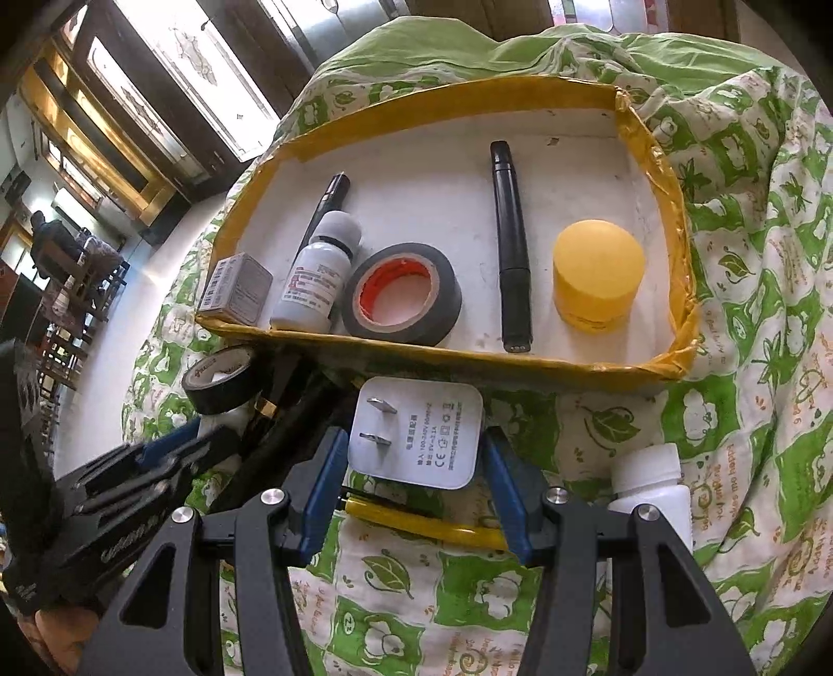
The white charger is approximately 0.049 metres in width.
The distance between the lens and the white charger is 0.114 metres.
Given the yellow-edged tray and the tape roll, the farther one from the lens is the tape roll.
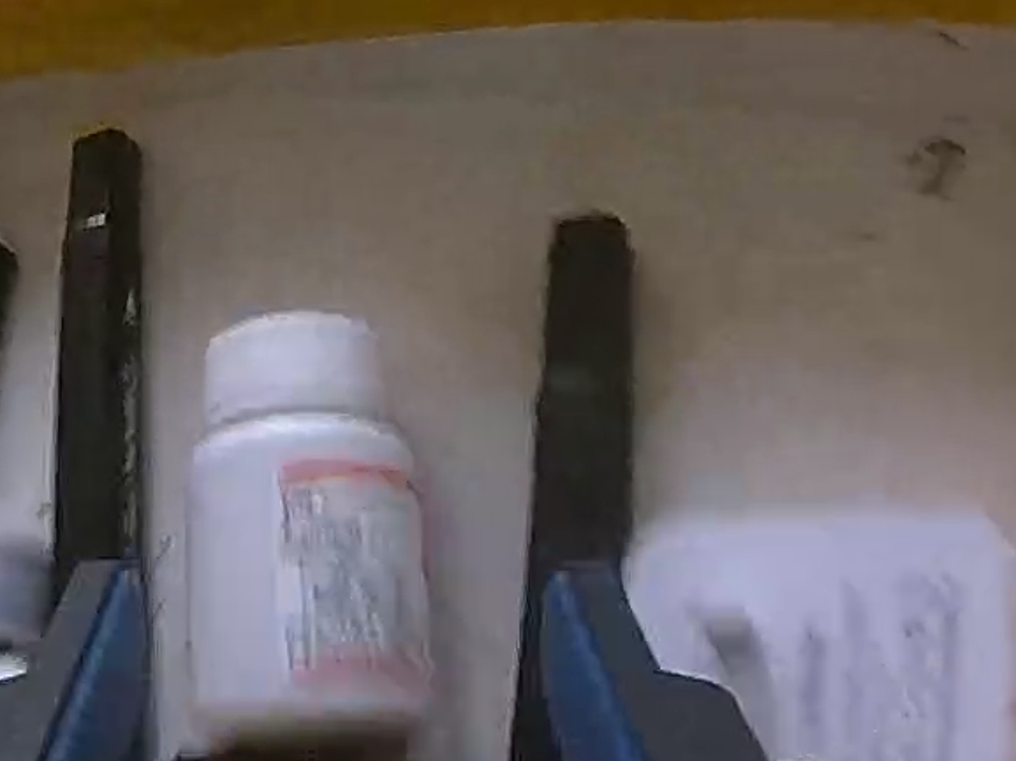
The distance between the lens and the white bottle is 0.146 metres.
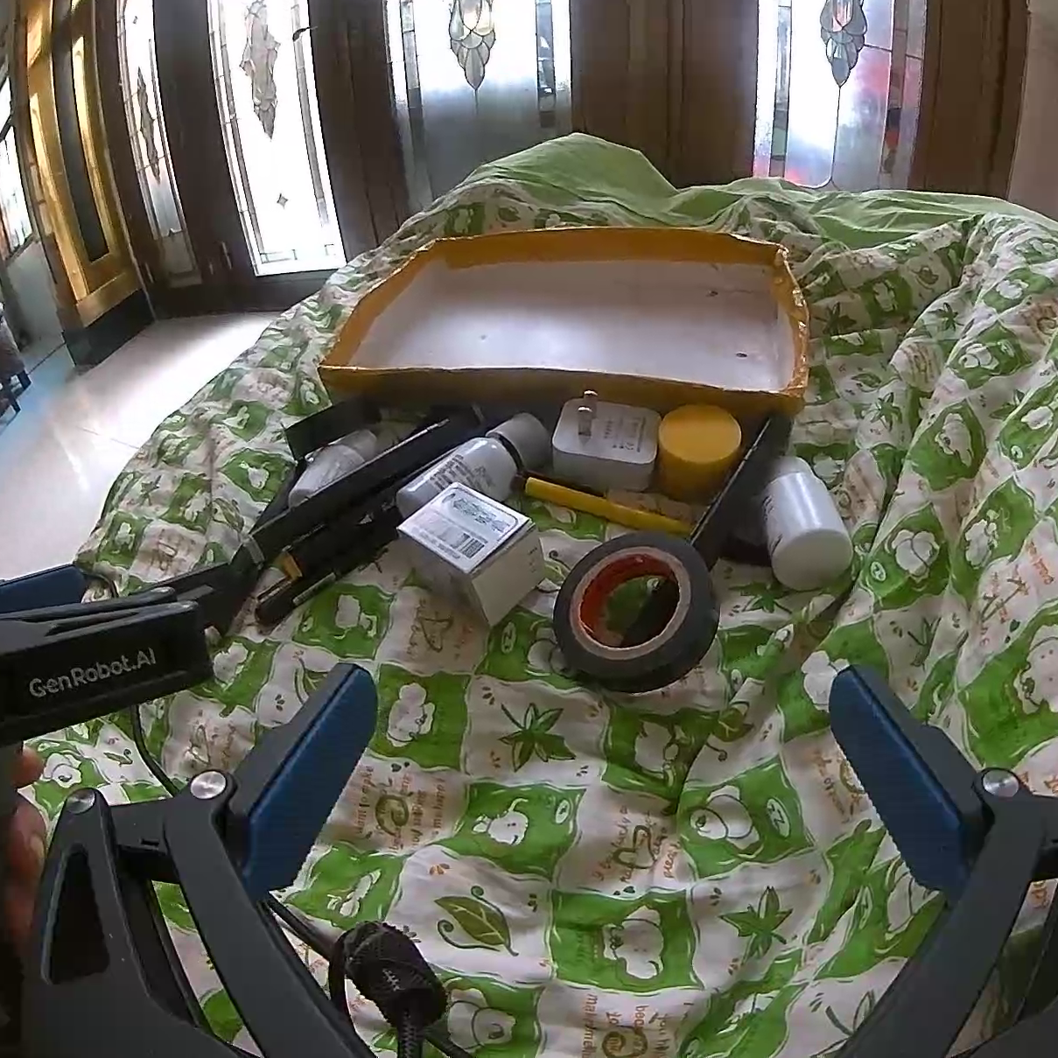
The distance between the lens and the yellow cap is 0.243 metres.
